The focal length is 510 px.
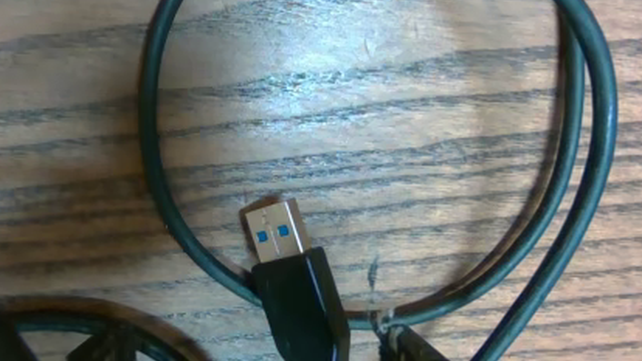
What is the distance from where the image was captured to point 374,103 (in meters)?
0.122

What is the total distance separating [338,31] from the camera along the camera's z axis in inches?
4.62

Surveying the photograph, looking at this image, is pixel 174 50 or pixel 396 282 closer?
pixel 174 50

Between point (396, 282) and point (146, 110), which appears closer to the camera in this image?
point (146, 110)

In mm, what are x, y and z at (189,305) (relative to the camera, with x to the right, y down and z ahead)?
(-31, 30, 118)

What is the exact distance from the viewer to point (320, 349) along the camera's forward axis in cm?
11.1

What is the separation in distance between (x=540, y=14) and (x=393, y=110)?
0.144 ft

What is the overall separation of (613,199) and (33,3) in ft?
0.491

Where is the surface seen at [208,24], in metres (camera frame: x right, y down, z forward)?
(-0.025, -0.035, 0.110)

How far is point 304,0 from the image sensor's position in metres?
0.114

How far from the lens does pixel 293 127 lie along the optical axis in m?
0.118

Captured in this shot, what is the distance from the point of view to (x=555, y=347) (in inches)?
5.64

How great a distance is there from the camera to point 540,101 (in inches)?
5.18

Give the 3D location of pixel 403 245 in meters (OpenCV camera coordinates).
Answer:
(0.020, 0.016, 0.129)

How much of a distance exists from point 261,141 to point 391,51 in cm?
3.7

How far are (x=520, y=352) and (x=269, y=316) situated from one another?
0.072 m

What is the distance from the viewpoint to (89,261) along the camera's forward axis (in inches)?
4.37

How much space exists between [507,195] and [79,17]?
0.364 feet

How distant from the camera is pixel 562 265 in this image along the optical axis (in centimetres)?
13.0

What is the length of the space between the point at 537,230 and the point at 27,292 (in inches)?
4.90
